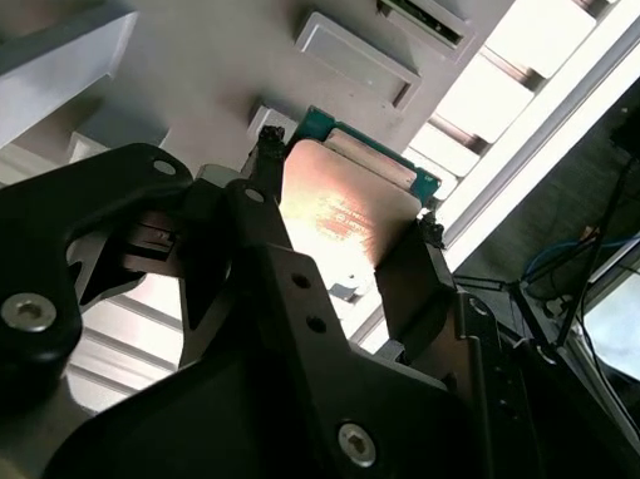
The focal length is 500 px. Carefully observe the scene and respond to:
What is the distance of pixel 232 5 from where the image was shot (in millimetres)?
217

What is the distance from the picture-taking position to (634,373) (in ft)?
4.59

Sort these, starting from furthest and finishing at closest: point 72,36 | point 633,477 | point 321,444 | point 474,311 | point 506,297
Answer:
point 506,297, point 72,36, point 474,311, point 633,477, point 321,444

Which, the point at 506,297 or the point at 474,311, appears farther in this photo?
the point at 506,297

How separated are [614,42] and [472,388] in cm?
22.0

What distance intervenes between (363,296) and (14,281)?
0.26 metres

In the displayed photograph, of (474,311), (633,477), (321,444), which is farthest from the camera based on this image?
(474,311)

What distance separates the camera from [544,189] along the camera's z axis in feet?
4.07

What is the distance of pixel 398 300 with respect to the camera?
5.62 inches

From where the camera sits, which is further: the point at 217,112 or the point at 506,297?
the point at 506,297

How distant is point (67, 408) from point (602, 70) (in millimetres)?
268

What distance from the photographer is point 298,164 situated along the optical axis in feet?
0.45

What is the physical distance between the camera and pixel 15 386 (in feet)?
0.19

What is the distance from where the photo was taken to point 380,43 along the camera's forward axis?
0.23 m

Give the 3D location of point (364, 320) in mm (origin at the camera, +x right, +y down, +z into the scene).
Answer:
(29, 53, 326)

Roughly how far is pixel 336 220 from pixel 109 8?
0.15 meters

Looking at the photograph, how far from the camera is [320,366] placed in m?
0.07

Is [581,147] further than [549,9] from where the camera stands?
Yes

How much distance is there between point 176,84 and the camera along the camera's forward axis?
9.28 inches

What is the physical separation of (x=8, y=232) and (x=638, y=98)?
131.0 centimetres

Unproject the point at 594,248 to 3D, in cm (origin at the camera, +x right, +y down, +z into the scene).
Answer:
(61.5, 2.1, 113.0)

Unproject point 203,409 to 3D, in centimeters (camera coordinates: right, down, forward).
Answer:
(-1.5, 2.3, 6.6)

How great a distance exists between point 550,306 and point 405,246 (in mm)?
1372
